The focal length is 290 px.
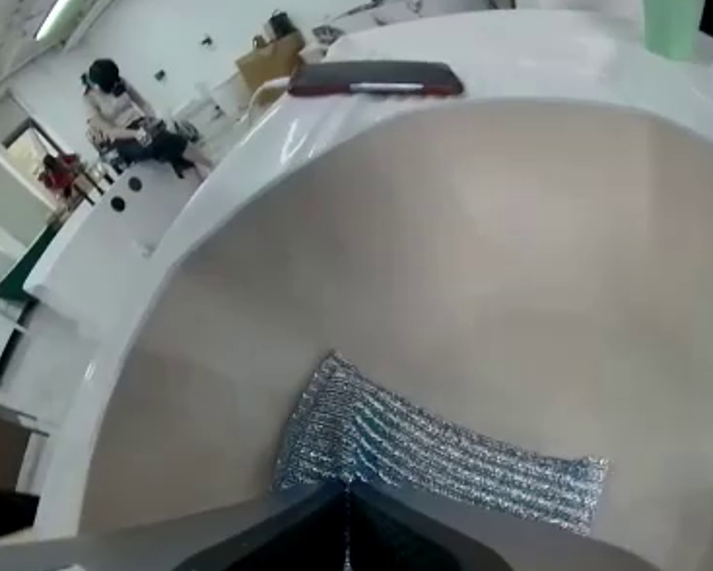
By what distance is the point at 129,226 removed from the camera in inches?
67.12

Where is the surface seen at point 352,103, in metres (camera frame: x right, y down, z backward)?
(-0.003, -0.160, -0.245)

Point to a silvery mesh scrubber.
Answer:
(438, 455)

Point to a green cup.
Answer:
(675, 8)

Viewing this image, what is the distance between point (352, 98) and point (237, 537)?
306mm

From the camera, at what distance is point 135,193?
171.3cm

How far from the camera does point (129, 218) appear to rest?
66.98 inches

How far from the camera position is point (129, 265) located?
1.73 metres

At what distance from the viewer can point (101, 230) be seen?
1558 mm

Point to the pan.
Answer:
[544,280]

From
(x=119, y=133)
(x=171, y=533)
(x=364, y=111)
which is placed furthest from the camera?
(x=119, y=133)

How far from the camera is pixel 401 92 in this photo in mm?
252

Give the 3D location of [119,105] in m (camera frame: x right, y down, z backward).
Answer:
(-1.597, -1.310, -1.584)

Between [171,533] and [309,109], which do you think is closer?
[171,533]

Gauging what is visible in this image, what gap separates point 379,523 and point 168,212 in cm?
235.8

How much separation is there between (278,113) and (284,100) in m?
0.03

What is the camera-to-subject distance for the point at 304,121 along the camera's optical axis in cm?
23.1

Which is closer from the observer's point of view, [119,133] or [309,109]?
[309,109]

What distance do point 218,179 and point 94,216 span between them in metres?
2.09

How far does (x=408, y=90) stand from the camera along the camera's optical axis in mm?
251
